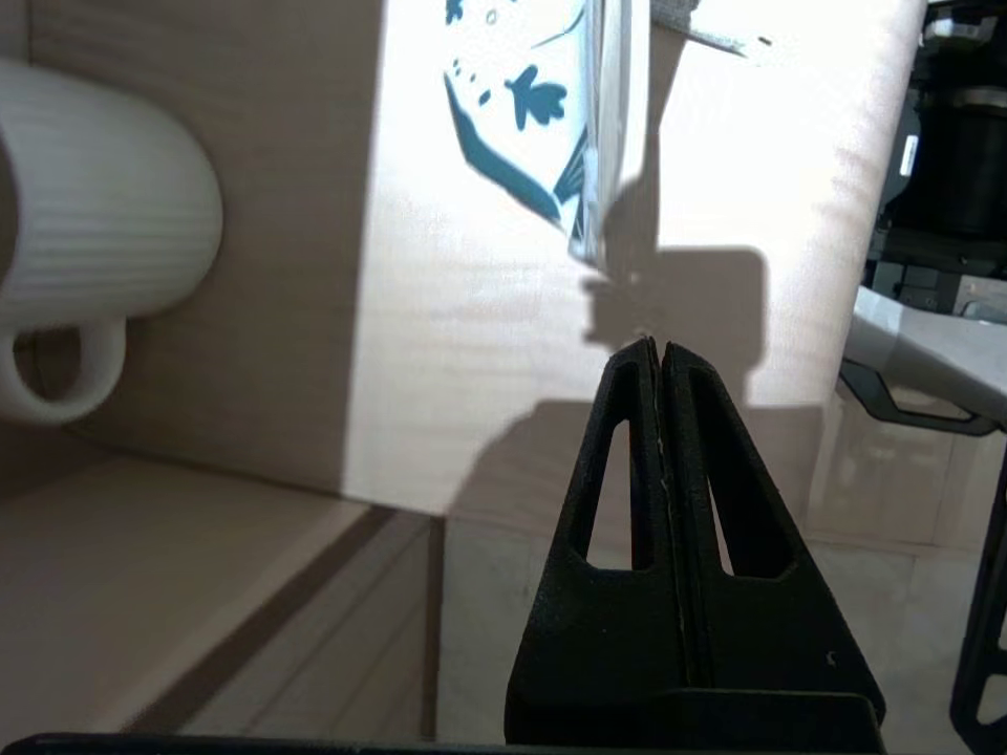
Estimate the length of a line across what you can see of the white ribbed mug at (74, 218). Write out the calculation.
Actual size ≈ 12.3 cm
Opposite edges: (74, 79), (74, 418)
Size in the image = 418 - 79 = 339 px
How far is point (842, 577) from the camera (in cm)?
110.3
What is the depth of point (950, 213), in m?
0.783
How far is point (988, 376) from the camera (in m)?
0.763
